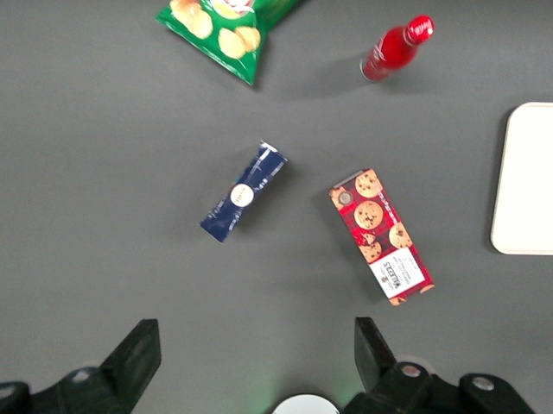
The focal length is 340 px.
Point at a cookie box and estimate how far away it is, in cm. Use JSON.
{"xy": [381, 235], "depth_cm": 52.1}
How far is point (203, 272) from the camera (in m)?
0.615
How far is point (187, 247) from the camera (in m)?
0.604
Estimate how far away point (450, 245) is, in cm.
59.8
